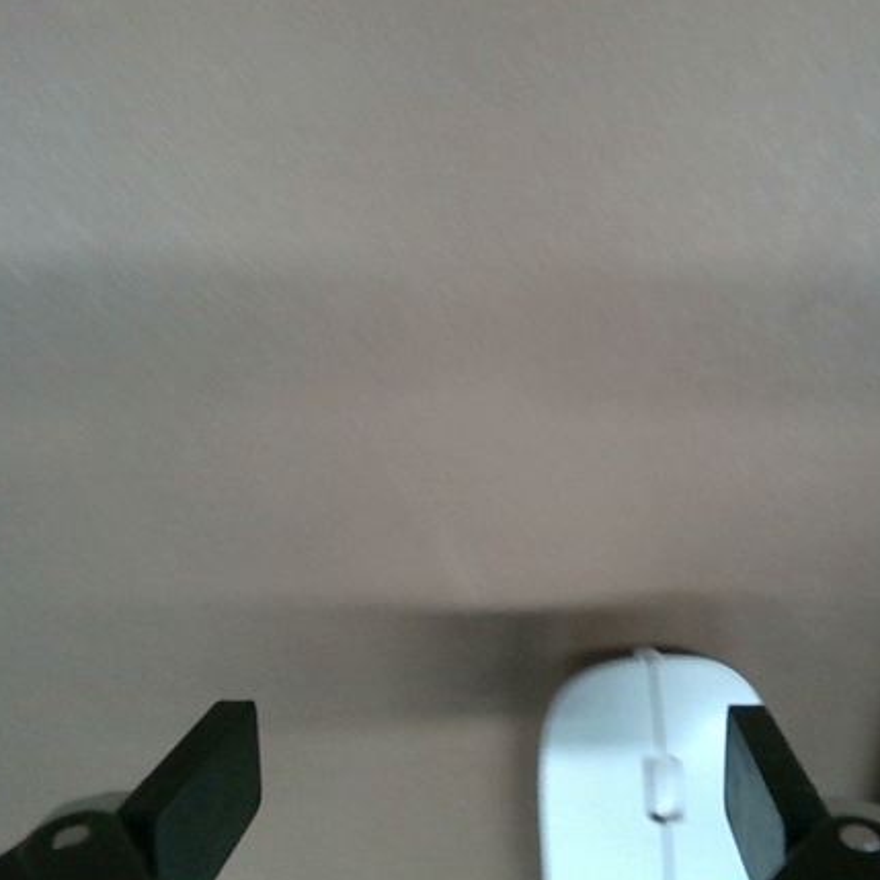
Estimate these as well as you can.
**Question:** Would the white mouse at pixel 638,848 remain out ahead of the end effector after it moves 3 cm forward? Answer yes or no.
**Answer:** no

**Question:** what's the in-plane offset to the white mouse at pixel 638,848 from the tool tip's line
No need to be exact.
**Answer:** right 3 cm, down 3 cm

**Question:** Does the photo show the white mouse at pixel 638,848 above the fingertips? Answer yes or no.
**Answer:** no

